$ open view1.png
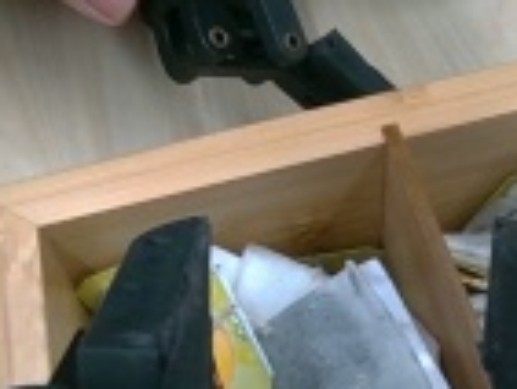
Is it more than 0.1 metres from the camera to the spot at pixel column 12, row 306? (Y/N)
Y
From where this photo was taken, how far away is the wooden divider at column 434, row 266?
I'd say 0.137 metres.
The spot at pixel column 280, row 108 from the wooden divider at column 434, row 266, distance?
About 0.126 metres.
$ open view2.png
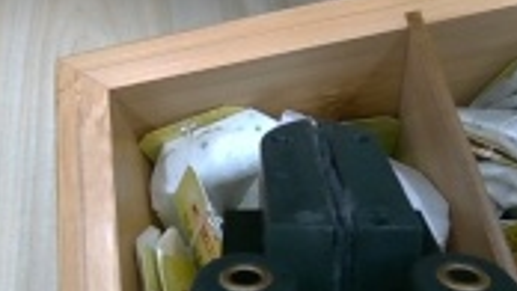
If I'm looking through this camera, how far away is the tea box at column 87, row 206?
Depth: 0.129 metres.
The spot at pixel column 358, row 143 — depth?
It's about 0.107 metres away.
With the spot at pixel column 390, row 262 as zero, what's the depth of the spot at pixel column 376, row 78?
About 0.074 metres.
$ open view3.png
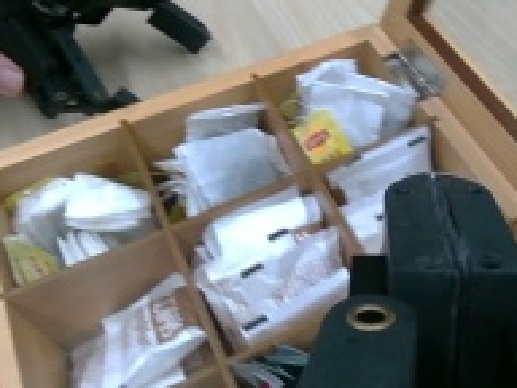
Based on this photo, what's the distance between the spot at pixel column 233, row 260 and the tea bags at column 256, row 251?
Approximately 0.011 metres.
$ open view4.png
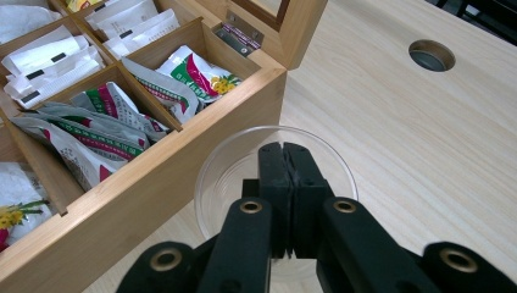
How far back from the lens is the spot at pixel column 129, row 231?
It's 0.170 metres away.
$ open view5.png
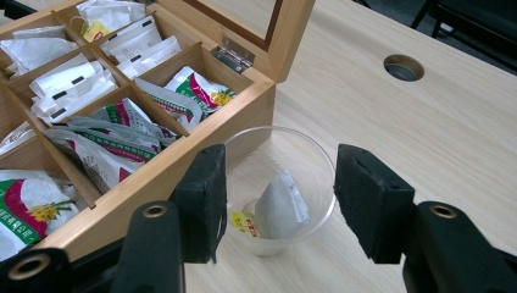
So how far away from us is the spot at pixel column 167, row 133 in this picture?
Roughly 0.182 metres.
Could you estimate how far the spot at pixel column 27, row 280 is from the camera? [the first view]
About 0.141 metres from the camera.
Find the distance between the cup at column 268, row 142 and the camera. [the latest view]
I'd say 0.173 metres.
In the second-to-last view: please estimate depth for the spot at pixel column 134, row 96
It's about 0.178 metres away.
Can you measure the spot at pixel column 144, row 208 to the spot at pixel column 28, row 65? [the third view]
Roughly 0.124 metres.
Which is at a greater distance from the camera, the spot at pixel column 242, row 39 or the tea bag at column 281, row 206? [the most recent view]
The spot at pixel column 242, row 39 is more distant.
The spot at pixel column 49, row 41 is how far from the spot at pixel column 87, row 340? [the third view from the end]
0.171 metres
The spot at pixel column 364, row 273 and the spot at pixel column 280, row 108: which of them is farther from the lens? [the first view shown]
The spot at pixel column 280, row 108, I'd say.
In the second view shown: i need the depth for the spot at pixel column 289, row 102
Close to 0.156 metres.
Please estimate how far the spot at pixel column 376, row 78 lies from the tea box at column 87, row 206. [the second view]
Roughly 0.072 metres in a straight line.
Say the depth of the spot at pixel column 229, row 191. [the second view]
0.151 metres from the camera.
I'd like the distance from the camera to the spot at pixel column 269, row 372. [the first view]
0.134 metres.
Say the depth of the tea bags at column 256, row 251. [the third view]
0.272 metres.
